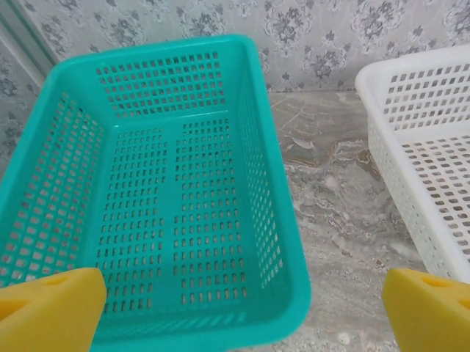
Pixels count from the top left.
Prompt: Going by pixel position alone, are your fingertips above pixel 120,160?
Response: No

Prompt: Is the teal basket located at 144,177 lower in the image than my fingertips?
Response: No

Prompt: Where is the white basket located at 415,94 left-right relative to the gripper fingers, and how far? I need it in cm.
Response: 21.2 cm to the right

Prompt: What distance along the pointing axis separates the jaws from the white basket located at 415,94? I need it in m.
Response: 0.292 m

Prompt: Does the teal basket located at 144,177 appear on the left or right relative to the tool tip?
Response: Left

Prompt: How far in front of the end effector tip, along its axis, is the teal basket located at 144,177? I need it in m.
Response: 0.272 m

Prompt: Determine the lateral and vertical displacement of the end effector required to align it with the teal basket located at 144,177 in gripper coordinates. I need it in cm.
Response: 12.9 cm to the left / 9.4 cm down

